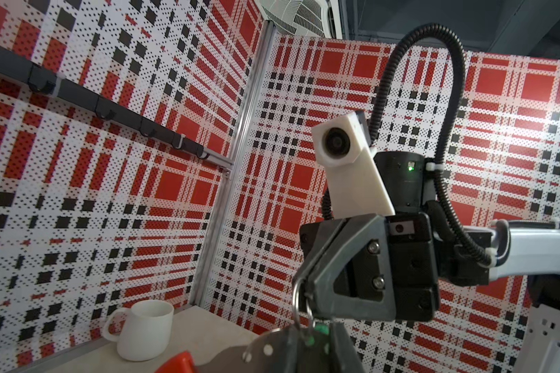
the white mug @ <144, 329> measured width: 13.1 centimetres.
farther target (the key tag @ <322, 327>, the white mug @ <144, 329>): The white mug.
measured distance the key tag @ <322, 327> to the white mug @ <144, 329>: 56.1 centimetres.
